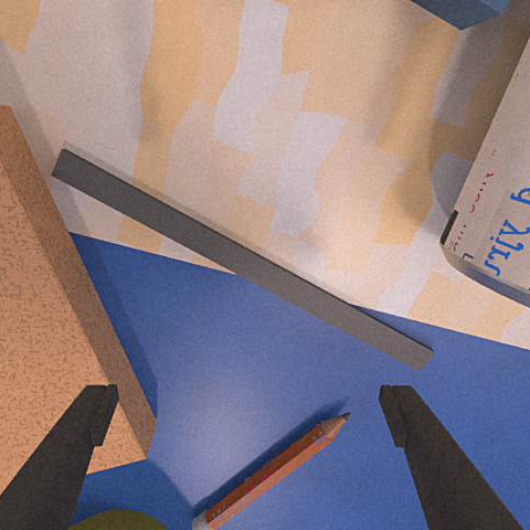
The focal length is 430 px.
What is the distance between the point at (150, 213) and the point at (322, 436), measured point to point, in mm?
About 122 mm.
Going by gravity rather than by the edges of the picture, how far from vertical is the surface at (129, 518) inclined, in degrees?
About 0°.
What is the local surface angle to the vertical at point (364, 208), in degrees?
About 90°.
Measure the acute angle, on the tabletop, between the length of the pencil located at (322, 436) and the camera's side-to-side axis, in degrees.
About 44°.
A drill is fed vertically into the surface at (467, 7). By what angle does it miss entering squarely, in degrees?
About 90°.
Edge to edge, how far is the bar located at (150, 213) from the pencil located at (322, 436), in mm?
About 32 mm.
